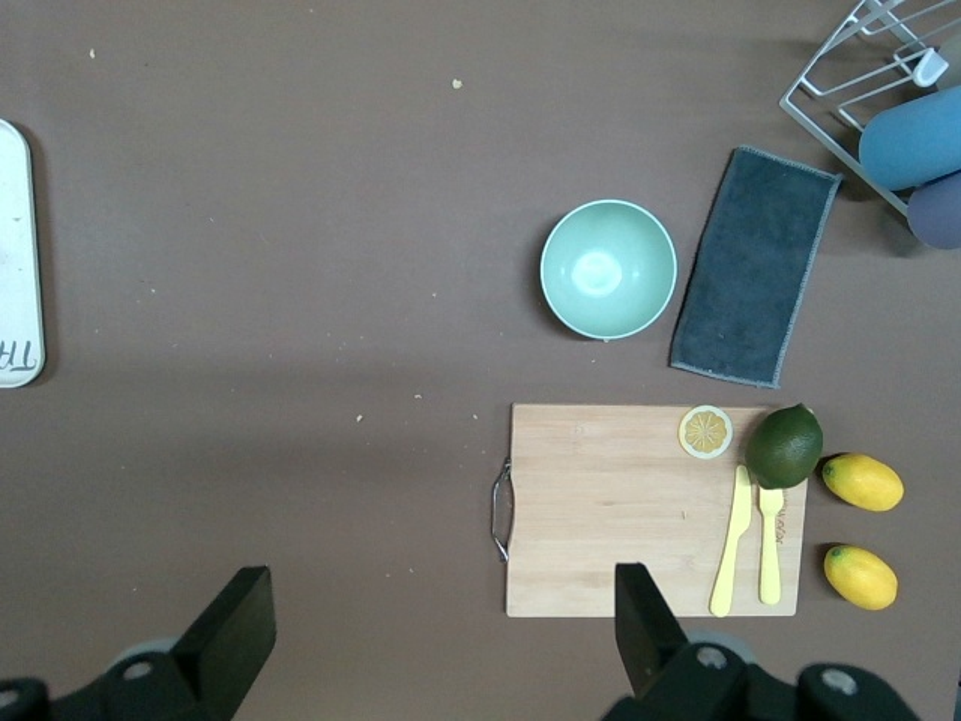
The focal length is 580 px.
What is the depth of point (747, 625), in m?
0.657
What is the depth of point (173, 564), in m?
0.621
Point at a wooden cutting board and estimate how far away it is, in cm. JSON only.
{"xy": [608, 488], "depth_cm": 62.4}
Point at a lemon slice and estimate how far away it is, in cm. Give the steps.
Position in the image: (706, 431)
Endpoints: (679, 432), (732, 432)
Apparent span = 732 - 679 = 53 px
Actual span ≈ 5.8 cm
Distance = focal length × actual span / apparent span = 580 × 5.8 / 53 = 63.5 cm
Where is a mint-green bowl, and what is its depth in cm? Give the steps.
Position in the image: (608, 262)
Endpoints: (608, 200), (608, 338)
Apparent span = 338 - 200 = 138 px
Actual span ≈ 13.5 cm
Distance = focal length × actual span / apparent span = 580 × 13.5 / 138 = 56.7 cm
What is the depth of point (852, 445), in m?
0.644
